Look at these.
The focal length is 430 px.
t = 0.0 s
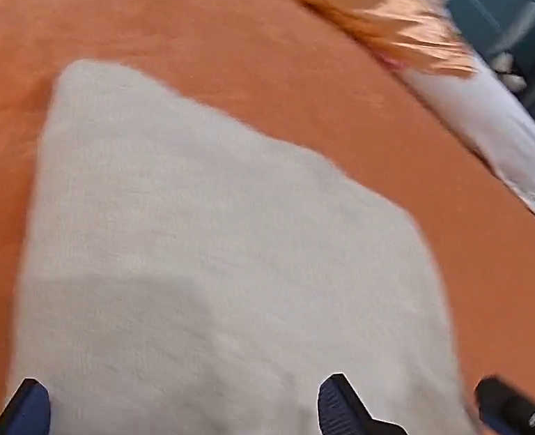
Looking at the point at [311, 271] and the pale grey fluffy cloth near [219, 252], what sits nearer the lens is the pale grey fluffy cloth near [219, 252].
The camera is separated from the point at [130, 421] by 12 cm.
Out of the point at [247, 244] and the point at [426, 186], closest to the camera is the point at [247, 244].
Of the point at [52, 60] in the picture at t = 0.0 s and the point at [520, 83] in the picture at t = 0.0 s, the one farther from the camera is the point at [520, 83] in the picture at t = 0.0 s.
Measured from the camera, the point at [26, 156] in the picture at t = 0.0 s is 21 cm away.
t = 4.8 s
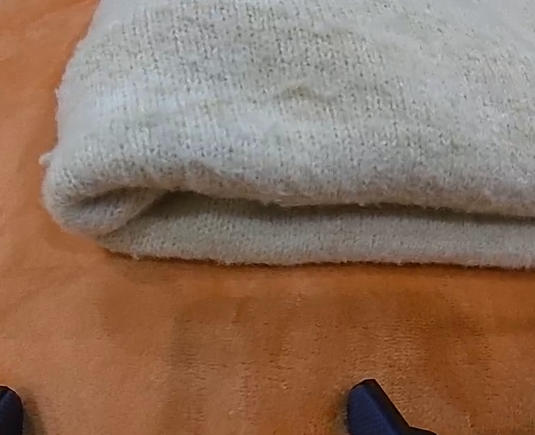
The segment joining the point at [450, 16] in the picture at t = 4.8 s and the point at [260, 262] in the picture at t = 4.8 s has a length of 10 cm.
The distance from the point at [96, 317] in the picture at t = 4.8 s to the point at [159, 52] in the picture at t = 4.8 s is 8 cm.
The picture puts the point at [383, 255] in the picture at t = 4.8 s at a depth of 13 cm.
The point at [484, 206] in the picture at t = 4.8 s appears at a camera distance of 11 cm.
